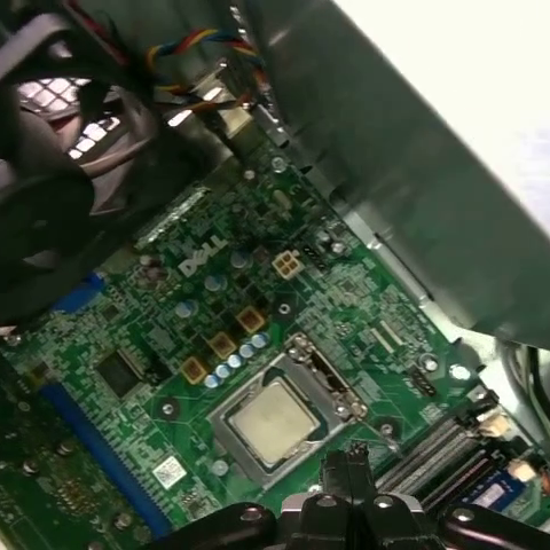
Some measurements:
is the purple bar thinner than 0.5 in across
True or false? This photo doesn't show any purple bar.
